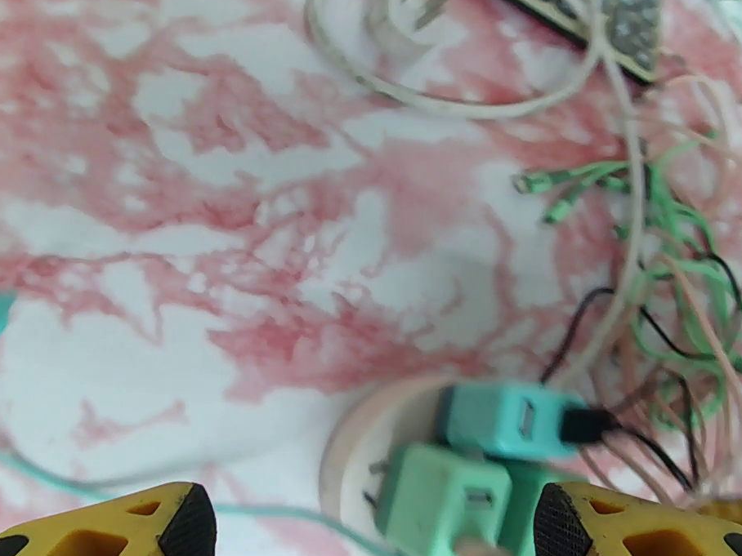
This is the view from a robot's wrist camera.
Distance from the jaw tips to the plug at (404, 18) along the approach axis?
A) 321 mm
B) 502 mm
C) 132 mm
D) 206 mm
D)
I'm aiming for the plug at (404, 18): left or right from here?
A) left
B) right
B)
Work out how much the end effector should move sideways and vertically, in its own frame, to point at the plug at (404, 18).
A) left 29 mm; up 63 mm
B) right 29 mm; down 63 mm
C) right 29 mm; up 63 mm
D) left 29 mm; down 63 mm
C)
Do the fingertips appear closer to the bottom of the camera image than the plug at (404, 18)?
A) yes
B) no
A)
